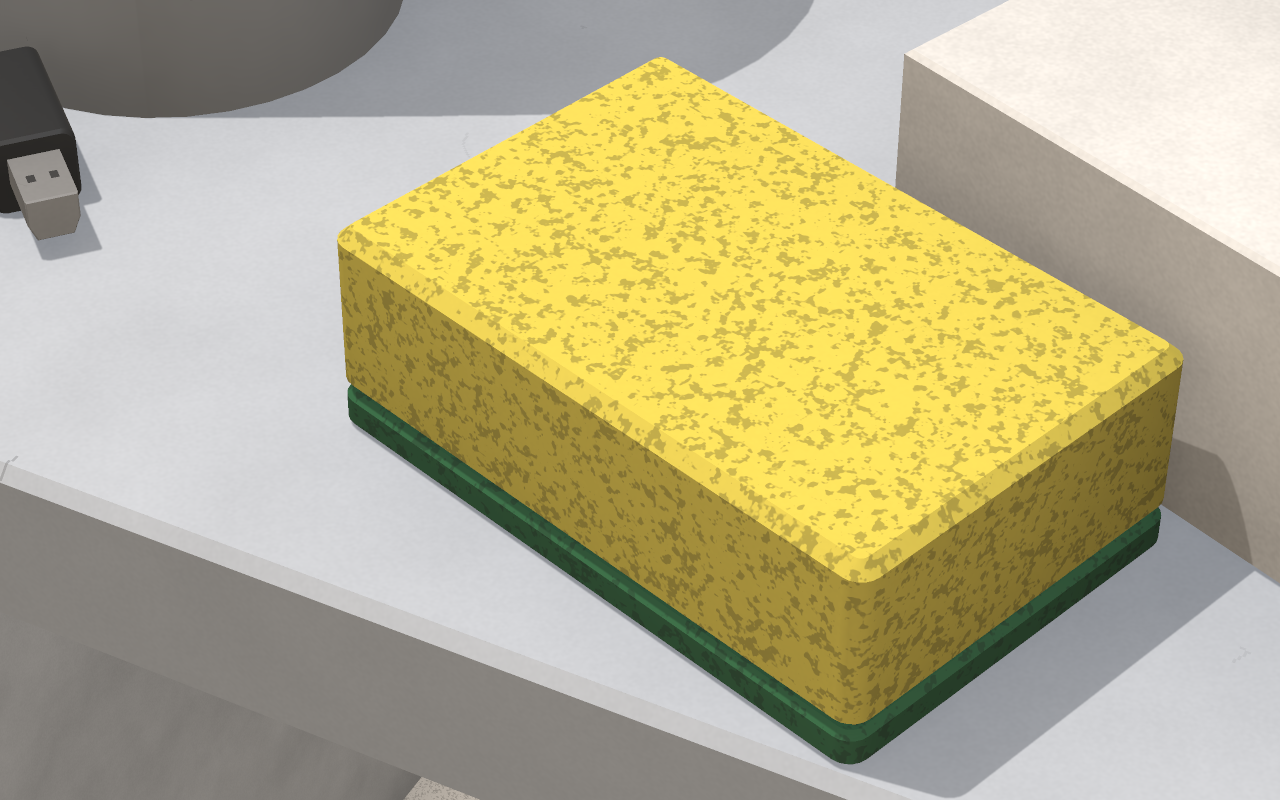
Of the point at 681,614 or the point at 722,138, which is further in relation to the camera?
the point at 722,138

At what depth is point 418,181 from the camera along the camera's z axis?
0.503 metres

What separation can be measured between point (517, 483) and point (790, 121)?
4.25 inches

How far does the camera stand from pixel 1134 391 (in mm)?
414

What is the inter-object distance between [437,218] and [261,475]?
1.73 inches

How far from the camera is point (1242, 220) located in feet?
1.362

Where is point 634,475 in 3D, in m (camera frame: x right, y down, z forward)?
(-0.001, 0.009, 0.410)

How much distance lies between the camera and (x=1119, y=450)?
0.417m

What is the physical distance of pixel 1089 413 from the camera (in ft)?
1.342

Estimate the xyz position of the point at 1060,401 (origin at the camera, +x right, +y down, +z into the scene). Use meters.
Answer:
(0.053, 0.000, 0.410)

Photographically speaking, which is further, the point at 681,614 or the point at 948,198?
the point at 948,198

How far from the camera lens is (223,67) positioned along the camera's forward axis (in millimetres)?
512

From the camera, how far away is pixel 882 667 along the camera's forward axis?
39.8 centimetres

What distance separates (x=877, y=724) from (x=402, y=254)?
3.51 inches

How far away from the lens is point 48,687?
49.99 inches

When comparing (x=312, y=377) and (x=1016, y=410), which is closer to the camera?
(x=1016, y=410)

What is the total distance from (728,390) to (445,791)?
1239 mm
